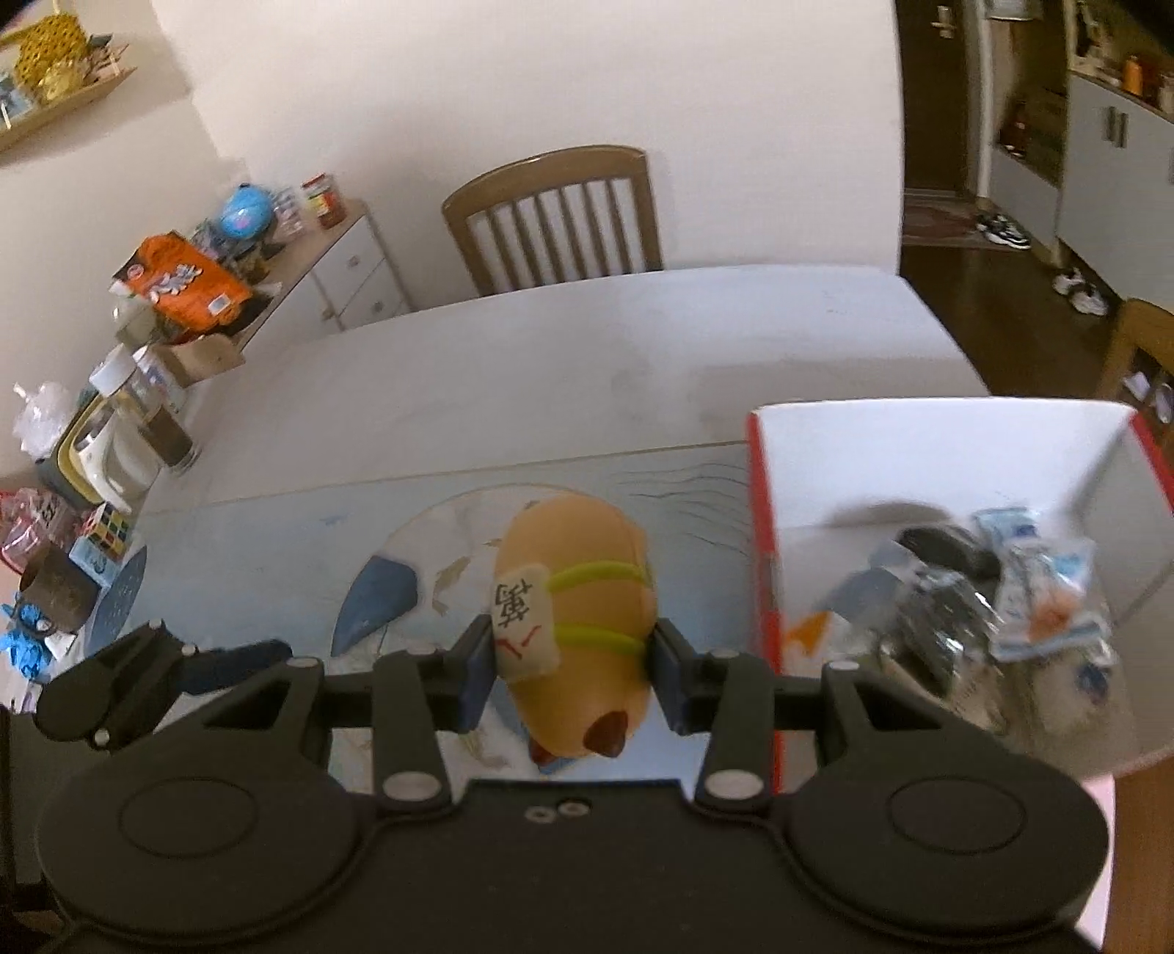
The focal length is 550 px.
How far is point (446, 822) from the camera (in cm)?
5.2
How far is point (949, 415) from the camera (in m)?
0.26
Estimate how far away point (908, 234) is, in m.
1.83
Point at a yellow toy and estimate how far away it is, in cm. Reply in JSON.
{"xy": [572, 581], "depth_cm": 11.1}
